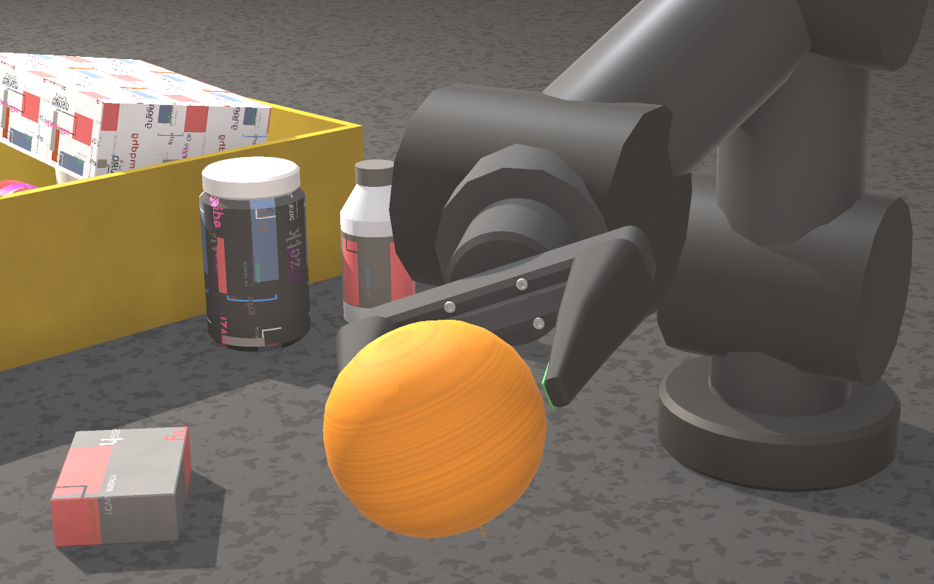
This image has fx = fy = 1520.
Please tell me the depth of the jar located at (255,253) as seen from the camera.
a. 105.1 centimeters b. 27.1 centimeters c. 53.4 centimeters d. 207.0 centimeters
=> a.
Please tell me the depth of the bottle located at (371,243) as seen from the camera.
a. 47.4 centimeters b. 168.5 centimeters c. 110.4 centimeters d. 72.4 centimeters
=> c.
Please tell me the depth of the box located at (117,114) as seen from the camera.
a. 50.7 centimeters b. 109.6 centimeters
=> b.
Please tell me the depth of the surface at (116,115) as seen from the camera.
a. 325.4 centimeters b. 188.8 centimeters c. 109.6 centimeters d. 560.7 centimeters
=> c.
